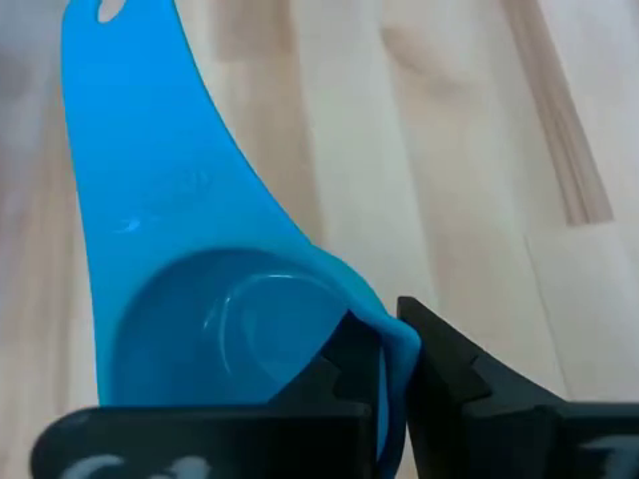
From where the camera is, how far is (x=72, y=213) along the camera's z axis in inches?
7.89

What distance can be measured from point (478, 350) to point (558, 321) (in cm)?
12.0

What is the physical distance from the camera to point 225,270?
0.352ft

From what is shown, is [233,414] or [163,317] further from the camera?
[163,317]

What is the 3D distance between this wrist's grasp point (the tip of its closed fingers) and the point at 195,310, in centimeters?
4.8

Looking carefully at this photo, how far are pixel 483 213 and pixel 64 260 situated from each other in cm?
18.5

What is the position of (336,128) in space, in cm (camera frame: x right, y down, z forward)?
(0.8, -5.3, 20.5)

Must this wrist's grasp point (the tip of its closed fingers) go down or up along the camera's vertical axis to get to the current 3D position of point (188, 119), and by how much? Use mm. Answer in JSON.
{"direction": "up", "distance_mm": 47}

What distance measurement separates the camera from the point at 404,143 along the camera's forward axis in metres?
0.20

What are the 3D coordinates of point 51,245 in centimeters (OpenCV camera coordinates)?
(-11.8, 0.3, 19.6)

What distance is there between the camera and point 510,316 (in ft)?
0.57

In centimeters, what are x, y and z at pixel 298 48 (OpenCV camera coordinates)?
(-1.0, -9.7, 22.1)

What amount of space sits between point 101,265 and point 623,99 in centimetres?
23.3

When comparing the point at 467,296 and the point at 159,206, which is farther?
the point at 467,296

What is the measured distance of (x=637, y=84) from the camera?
0.20m

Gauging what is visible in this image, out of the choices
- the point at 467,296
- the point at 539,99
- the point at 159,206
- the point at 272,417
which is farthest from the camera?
the point at 539,99

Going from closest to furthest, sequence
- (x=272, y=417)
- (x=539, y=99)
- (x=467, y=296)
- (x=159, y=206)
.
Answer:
(x=272, y=417) < (x=159, y=206) < (x=467, y=296) < (x=539, y=99)

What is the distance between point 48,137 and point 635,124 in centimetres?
28.1

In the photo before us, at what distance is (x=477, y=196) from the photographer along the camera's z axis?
7.49 inches

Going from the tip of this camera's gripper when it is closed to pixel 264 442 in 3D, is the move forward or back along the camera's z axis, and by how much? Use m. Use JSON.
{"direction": "back", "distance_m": 0.073}

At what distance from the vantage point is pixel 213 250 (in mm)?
97

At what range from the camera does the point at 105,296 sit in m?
0.10

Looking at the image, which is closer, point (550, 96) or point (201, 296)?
point (201, 296)

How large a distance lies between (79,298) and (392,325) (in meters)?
0.15

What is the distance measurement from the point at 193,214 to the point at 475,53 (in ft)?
0.59

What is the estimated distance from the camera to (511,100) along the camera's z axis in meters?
0.20

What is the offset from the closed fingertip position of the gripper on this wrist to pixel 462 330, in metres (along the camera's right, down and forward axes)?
(0.042, 0.017, 0.064)
